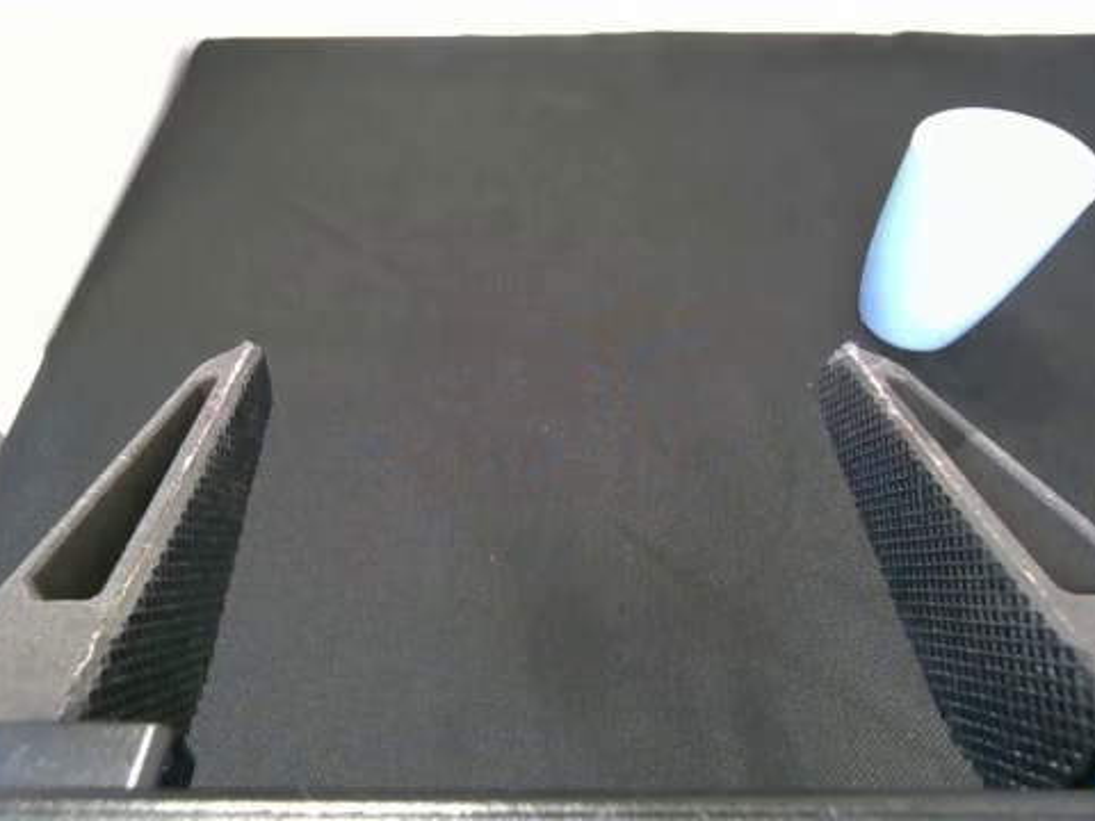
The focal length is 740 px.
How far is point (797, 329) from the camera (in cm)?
40.1
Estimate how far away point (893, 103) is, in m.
0.546
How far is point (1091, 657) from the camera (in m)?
0.068
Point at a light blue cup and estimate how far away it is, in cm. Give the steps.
Pixel: (934, 254)
Edge pixels: (900, 167), (1022, 276)
Size in the image = √((1022 − 900)² + (276 − 167)²) = 164 px
Actual size ≈ 7.4 cm
Distance = focal length × actual size ÷ size in the image = 740 × 7.4 ÷ 164 = 33.4 cm
